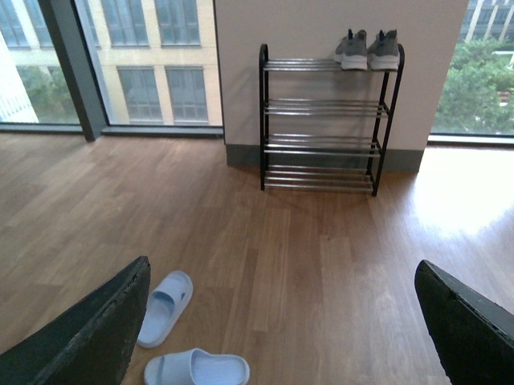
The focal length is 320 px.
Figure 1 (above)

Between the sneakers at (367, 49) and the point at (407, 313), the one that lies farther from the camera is the sneakers at (367, 49).
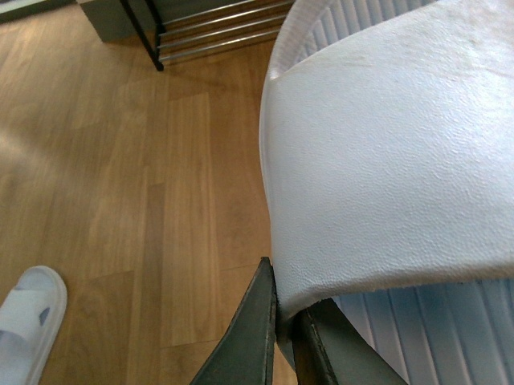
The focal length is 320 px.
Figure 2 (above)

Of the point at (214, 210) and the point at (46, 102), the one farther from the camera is the point at (46, 102).
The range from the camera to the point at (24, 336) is 54 centimeters.
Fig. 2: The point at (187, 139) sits 70 centimeters from the camera.
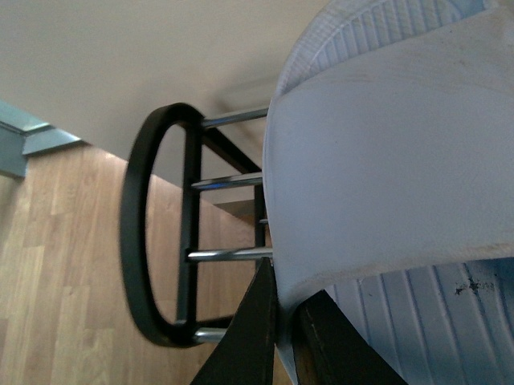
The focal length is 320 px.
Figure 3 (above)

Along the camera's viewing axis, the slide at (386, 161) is 8 centimeters out.
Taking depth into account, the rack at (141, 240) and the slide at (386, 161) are 16 centimeters apart.
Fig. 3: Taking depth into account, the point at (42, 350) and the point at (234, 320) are 118 centimeters apart.
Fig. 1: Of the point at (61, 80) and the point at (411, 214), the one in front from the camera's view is the point at (411, 214).
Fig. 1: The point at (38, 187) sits 135 centimeters from the camera.
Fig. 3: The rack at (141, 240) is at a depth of 20 centimeters.
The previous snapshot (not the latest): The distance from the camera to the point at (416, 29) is 7 centimeters.
